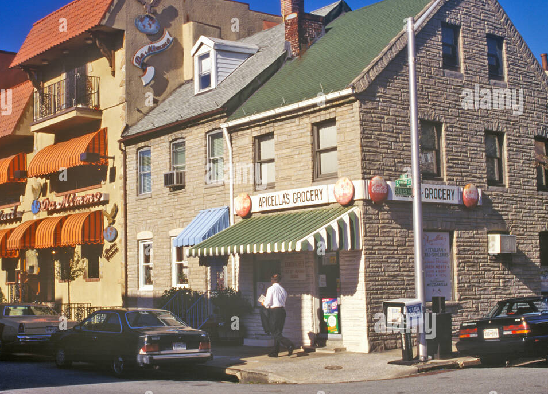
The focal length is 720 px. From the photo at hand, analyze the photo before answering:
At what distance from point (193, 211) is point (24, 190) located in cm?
1215

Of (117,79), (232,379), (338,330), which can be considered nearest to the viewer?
(232,379)

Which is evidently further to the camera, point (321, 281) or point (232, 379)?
point (321, 281)

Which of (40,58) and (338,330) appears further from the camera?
(40,58)

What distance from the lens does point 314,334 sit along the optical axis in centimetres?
1844

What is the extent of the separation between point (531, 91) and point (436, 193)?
20.2ft

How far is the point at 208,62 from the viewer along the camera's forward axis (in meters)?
25.6

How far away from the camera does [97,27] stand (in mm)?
25825

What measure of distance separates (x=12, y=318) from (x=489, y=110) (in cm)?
1468

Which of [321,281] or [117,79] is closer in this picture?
[321,281]

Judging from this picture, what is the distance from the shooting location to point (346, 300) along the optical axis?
694 inches

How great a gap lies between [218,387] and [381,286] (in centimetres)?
598

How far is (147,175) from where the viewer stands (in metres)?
25.3

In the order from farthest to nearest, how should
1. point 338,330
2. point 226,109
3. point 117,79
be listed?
1. point 117,79
2. point 226,109
3. point 338,330

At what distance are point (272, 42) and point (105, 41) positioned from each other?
628 centimetres

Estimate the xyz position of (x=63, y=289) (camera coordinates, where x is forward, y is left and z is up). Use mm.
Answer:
(28830, 8567, -3784)

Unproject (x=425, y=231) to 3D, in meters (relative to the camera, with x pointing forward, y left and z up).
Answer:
(18.76, -3.90, -0.89)

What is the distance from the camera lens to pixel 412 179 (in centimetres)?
1604

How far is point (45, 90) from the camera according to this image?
3035 centimetres

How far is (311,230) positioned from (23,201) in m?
18.7

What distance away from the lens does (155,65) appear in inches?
1071

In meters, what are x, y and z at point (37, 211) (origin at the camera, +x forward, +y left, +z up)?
(30.13, 10.09, -0.63)

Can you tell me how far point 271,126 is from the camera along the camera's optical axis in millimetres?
20349
